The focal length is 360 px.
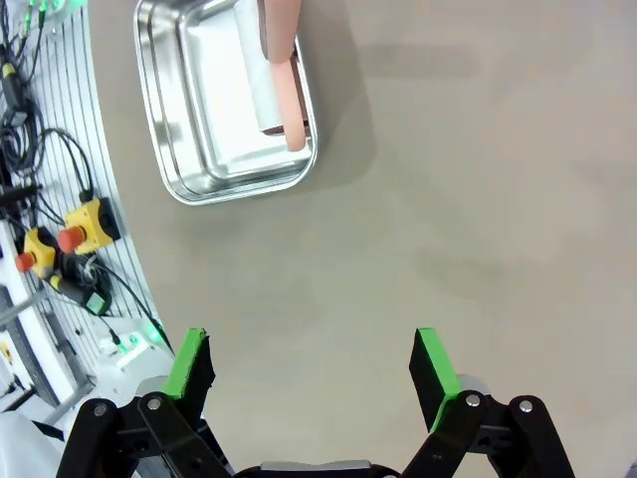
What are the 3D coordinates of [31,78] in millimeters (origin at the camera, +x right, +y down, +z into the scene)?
(-597, -347, 511)

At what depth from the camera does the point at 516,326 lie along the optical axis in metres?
0.275

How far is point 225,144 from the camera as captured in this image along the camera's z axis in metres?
0.290

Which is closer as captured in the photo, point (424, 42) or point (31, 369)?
point (424, 42)

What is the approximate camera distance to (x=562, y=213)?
23.5 centimetres

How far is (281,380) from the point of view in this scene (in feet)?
1.193

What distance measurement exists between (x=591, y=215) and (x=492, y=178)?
92 millimetres

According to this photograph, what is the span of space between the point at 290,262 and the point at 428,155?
146mm

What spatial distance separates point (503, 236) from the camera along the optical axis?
25.5 centimetres

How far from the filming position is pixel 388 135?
0.837ft

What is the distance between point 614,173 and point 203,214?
35.6cm

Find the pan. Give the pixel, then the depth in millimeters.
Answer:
(224,100), 278 millimeters

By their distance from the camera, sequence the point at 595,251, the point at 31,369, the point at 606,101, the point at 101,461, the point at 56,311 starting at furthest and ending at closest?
1. the point at 31,369
2. the point at 56,311
3. the point at 595,251
4. the point at 606,101
5. the point at 101,461

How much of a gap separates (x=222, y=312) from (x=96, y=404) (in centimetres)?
27.2

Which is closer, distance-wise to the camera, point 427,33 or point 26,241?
point 427,33

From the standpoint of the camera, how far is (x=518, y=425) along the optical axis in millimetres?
79

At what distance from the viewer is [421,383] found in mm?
120

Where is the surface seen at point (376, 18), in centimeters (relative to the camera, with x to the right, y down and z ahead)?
(4.2, -16.7, 22.7)
